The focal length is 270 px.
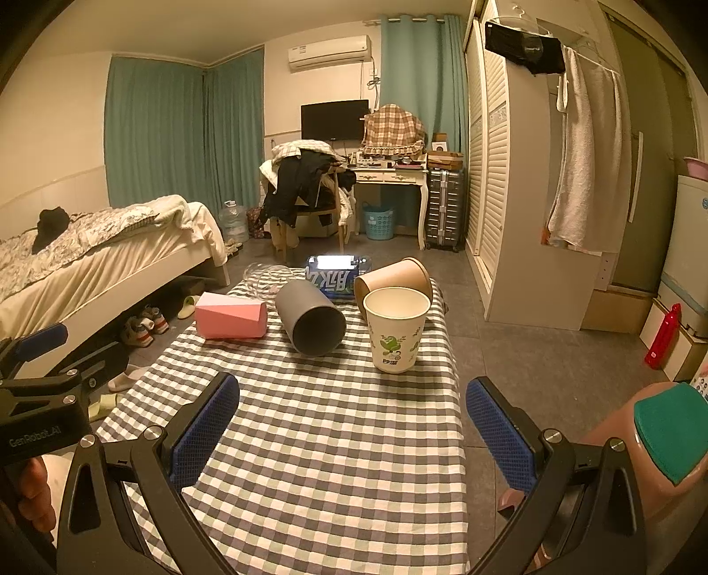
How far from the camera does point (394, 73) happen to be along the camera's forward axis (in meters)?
2.028

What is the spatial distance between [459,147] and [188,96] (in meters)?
3.296

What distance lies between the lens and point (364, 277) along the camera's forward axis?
376mm

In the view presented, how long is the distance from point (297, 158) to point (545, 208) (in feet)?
4.722

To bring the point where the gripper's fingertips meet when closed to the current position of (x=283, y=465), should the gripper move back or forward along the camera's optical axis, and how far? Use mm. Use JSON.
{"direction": "forward", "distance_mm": 72}

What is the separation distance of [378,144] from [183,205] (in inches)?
71.40

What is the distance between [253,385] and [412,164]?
226.4cm

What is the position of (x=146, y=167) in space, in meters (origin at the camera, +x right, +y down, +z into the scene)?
(-2.250, -1.399, 2.055)

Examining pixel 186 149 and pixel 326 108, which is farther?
pixel 186 149

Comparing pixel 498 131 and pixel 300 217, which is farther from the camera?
pixel 300 217

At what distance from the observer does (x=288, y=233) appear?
2075mm

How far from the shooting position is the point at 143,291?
1074 millimetres

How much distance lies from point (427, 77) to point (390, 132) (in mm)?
745

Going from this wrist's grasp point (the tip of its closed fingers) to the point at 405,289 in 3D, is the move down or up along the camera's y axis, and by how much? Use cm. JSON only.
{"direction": "up", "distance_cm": 4.6}

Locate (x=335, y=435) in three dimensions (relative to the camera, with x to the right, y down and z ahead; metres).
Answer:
(-0.018, 0.130, 0.233)

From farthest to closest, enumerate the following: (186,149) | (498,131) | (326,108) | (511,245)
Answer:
1. (186,149)
2. (326,108)
3. (498,131)
4. (511,245)

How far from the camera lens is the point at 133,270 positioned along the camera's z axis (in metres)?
1.015

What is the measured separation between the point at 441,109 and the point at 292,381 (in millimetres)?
2775

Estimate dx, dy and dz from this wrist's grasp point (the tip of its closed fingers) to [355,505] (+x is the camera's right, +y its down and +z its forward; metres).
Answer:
(0.000, 0.127, 0.039)

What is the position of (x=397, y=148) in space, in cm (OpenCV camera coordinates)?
(39.2, -137.2, 223.9)

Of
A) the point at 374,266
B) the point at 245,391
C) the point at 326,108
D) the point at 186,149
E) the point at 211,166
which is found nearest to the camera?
the point at 245,391

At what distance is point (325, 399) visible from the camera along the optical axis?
274mm

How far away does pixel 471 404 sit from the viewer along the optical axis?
3.98 inches

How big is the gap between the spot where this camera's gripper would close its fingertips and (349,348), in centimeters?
22.1

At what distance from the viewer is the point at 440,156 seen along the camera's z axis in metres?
2.039

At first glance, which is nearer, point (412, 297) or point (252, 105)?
point (412, 297)

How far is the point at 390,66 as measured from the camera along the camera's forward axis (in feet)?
6.555
